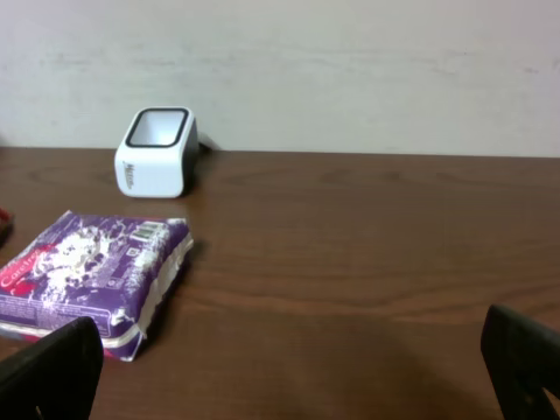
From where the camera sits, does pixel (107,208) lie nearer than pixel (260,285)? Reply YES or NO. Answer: NO
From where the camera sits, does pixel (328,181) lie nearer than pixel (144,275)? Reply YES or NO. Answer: NO
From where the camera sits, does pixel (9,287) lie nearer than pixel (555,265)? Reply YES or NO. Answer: YES
